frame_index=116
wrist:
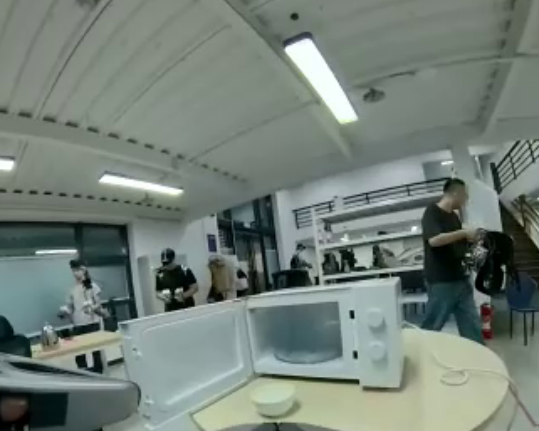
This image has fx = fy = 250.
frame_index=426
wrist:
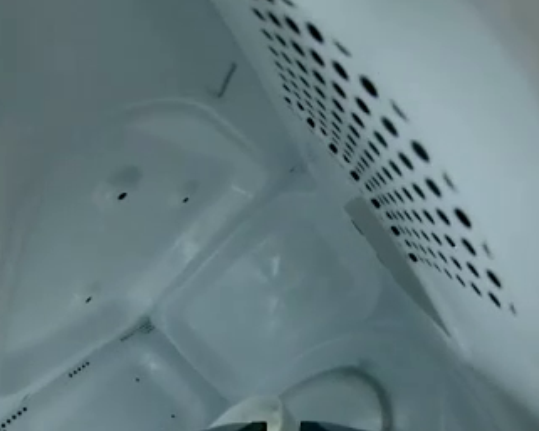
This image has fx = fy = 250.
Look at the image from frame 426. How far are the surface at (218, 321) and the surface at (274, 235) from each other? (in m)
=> 0.14 m
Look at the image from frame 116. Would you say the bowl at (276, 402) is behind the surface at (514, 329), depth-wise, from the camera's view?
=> no
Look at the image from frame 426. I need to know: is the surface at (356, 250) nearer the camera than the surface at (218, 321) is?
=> yes
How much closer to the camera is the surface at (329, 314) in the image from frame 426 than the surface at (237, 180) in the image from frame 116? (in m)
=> 4.25 m
